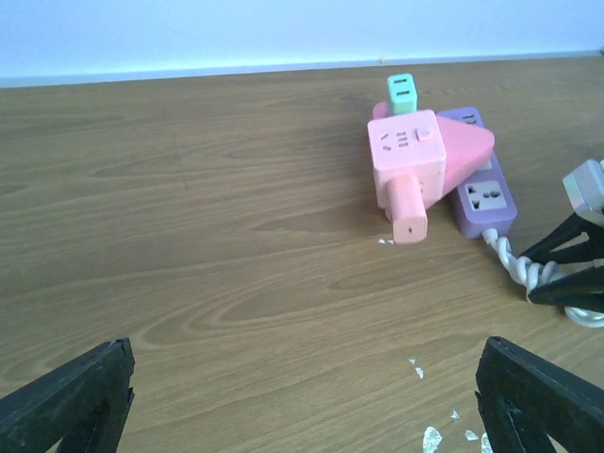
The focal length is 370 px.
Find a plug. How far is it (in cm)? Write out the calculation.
Position in the image: (406, 142)
Edge pixels: (403, 115), (419, 241)
Size in pixels = √((419 - 403)² + (241 - 115)²) = 127 px
Actual size ≈ 11.0 cm
Distance from the camera = focal length · actual size / size in pixels = 370 · 11.0 / 127 = 32.0 cm
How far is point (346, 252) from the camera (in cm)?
35.0
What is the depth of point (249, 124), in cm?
41.1
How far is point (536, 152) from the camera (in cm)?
49.1
